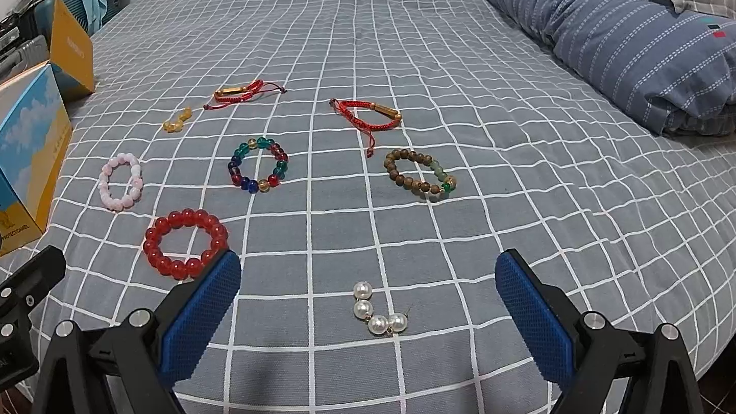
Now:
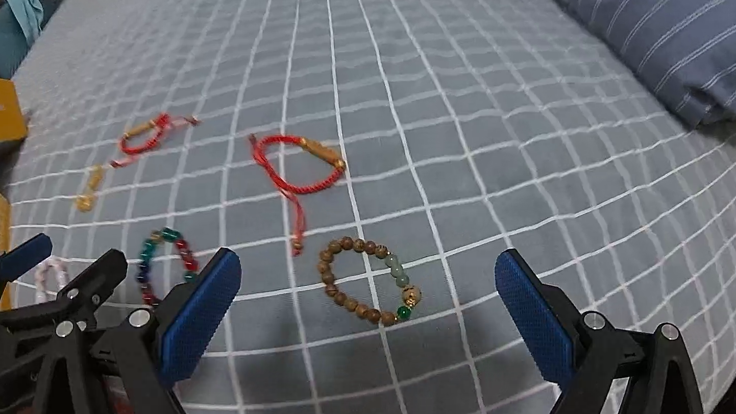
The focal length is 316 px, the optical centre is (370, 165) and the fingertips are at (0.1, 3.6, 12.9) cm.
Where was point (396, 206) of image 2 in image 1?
[436, 142]
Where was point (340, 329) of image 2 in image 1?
[398, 201]
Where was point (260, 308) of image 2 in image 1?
[341, 184]
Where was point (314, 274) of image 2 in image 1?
[381, 168]
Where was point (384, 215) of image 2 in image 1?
[428, 145]
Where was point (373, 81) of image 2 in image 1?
[417, 85]
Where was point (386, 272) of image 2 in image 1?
[431, 172]
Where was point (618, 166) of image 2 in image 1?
[592, 142]
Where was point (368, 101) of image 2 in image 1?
[414, 93]
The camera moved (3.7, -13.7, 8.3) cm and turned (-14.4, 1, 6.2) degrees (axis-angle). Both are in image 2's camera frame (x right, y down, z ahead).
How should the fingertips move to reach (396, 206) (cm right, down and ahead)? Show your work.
In image 1: (436, 142)
Lens distortion: small
Without the rotation = (436, 142) rotated by (14.4, -1, -6.2) degrees = (426, 52)
Shift in y = 52 - 206 = -154 px
Pixels from centre = 52 - 165 = -113 px
Depth = (focal length * move down - pixels from centre * move ahead) / shift = (316 * (-13.7) - (-113) * 8.3) / (-154) = (-4329.2 - (-937.9)) / (-154) = -3391.3 / (-154) = 22.0 cm
Right of the camera = (x - centre x) * depth / focal length = (396 - 370) * 22.0 / 316 = 1.8 cm
Down from the camera = (y - centre y) * depth / focal length = (206 - 165) * 22.0 / 316 = 2.9 cm
From the fingertips = (right, down, depth) - fingertips = (1.8, 2.9, 22.0) - (0.1, 3.6, 12.9) = (1.7, -0.7, 9.1) cm
Between the fingers? no
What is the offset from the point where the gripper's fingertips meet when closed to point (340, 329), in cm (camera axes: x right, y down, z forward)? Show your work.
In image 1: (398, 201)
Lens distortion: too large to triangulate
Depth by eye ≈ 17.1 cm
Right of the camera ≈ -1.8 cm
Down from the camera ≈ 9.9 cm
From the fingertips = (right, down, depth) - fingertips = (-1.8, 9.9, 17.1) - (0.1, 3.6, 12.9) = (-1.9, 6.3, 4.2) cm
Between the fingers? no
